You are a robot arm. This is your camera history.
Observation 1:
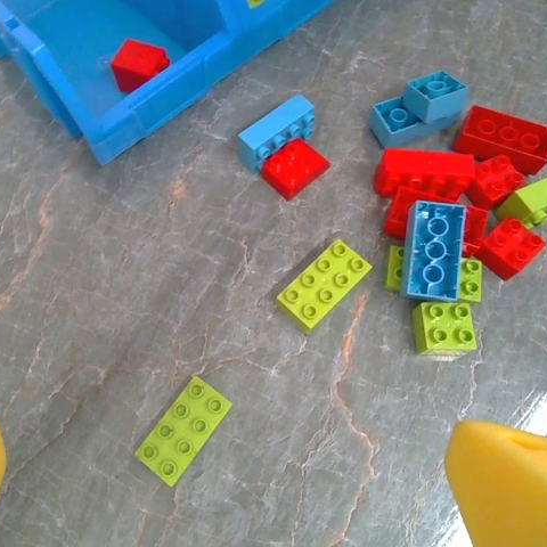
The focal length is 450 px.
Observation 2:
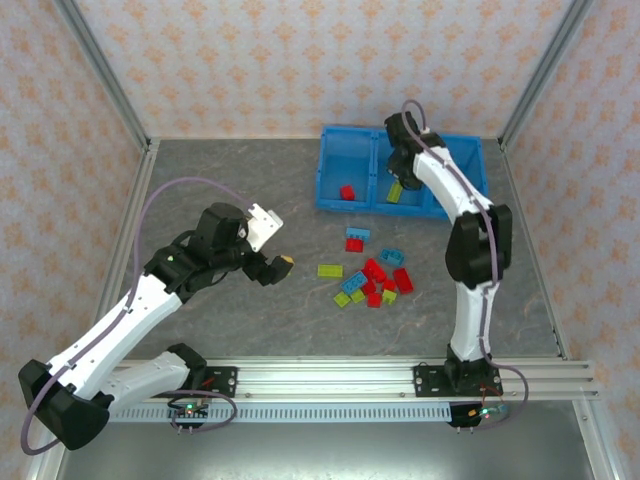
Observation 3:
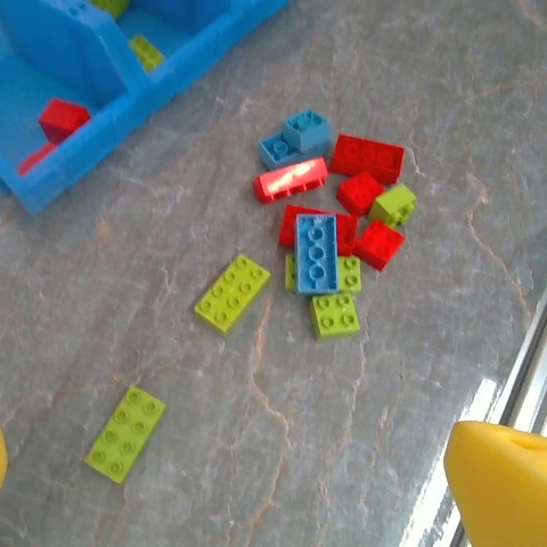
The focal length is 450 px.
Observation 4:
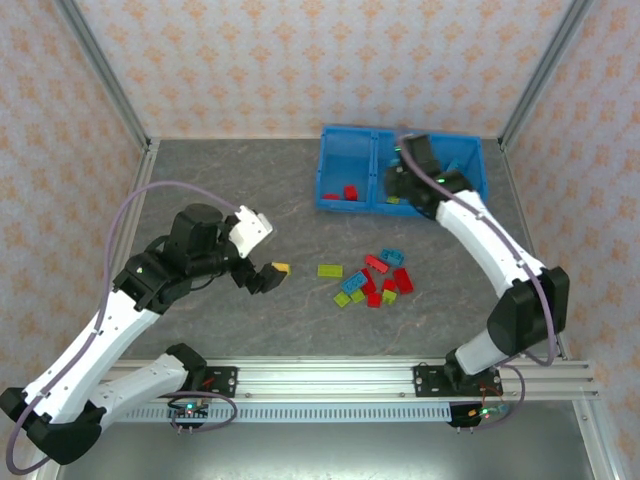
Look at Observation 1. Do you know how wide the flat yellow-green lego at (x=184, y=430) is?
The flat yellow-green lego at (x=184, y=430): about 1.3 inches.
